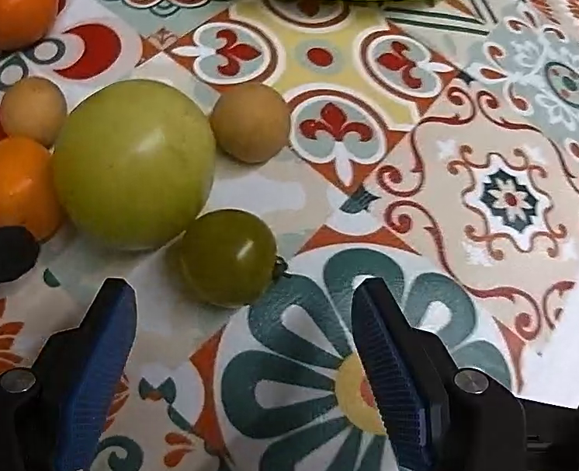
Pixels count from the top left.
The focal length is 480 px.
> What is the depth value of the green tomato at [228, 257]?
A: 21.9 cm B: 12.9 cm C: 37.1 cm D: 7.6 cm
B: 12.9 cm
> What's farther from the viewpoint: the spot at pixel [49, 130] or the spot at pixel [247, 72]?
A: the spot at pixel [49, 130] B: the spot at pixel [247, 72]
B: the spot at pixel [247, 72]
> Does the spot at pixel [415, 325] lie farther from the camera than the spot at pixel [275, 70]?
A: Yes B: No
B: No
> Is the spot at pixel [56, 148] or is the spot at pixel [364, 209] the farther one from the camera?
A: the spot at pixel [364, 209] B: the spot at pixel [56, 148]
A: the spot at pixel [364, 209]
